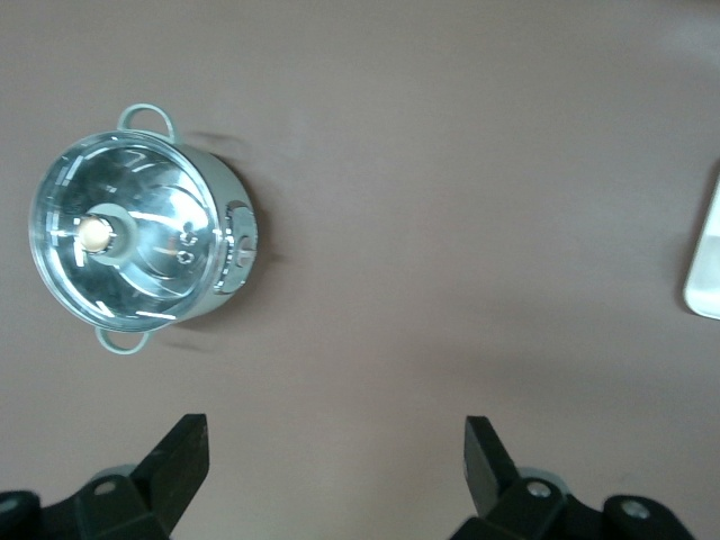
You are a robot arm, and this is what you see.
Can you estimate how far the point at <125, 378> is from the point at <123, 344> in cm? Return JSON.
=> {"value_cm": 5.7}
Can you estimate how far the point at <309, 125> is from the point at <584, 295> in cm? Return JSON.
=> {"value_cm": 45.4}
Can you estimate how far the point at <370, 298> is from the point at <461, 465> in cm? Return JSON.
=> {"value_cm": 28.5}
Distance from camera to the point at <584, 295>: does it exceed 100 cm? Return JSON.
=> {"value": false}
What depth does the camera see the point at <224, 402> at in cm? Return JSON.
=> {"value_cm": 67.8}
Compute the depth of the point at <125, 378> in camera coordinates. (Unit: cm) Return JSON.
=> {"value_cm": 69.1}
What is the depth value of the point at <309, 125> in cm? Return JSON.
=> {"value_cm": 62.0}
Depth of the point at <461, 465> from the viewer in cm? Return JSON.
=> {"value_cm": 64.8}
